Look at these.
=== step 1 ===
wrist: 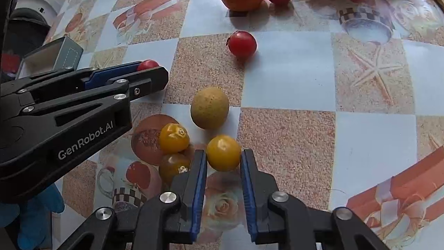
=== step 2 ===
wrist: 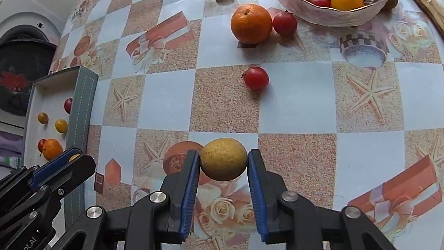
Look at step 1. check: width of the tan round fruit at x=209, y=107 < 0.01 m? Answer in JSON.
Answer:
{"result": false}
